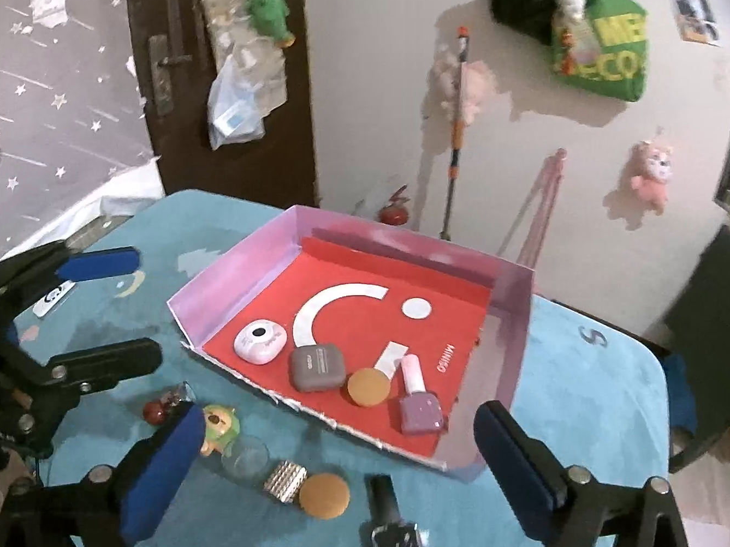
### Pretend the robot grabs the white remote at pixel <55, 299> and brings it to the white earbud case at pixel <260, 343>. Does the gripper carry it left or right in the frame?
Right.

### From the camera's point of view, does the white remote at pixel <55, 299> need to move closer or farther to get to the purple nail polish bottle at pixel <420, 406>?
Closer.

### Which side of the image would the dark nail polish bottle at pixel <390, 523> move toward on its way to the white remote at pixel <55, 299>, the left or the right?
Left.

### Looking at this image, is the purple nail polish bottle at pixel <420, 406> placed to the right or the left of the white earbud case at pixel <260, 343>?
Right.

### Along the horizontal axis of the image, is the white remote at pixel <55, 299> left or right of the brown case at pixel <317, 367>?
Left.

